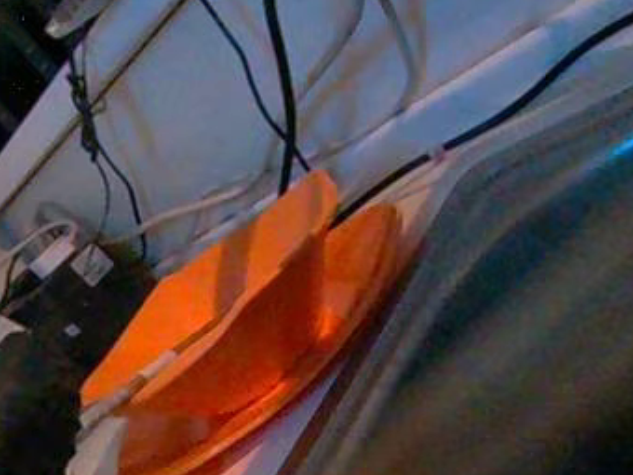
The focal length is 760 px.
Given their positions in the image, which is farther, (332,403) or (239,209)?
(239,209)

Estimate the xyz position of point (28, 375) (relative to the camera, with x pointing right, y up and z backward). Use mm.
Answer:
(-32, -15, -80)

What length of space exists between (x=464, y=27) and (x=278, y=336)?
0.756ft

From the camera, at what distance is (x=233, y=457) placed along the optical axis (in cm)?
36.0

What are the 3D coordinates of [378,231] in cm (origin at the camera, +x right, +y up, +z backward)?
(3.3, 0.2, -41.7)

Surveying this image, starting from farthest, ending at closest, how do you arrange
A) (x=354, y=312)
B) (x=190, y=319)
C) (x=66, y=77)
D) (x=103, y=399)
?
(x=66, y=77), (x=190, y=319), (x=354, y=312), (x=103, y=399)

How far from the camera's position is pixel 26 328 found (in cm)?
72.6

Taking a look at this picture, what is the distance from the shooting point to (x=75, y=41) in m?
0.598

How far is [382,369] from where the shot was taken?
0.338 m

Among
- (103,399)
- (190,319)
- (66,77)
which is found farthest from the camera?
(66,77)

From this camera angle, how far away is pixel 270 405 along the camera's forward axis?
36.2 cm

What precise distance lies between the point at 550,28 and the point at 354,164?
0.535 ft

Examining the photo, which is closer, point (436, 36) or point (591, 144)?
point (591, 144)

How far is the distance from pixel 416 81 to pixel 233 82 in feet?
0.437

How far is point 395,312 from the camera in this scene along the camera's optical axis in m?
0.370

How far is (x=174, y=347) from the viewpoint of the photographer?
0.470 meters

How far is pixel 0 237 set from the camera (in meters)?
0.886

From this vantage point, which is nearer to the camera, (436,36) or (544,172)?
(544,172)

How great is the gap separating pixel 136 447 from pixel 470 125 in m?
0.289

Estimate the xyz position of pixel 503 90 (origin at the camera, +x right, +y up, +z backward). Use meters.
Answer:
(0.110, 0.087, -0.478)

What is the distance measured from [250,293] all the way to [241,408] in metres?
0.082

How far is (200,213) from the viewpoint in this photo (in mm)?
671

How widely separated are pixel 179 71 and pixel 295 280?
28.5 centimetres
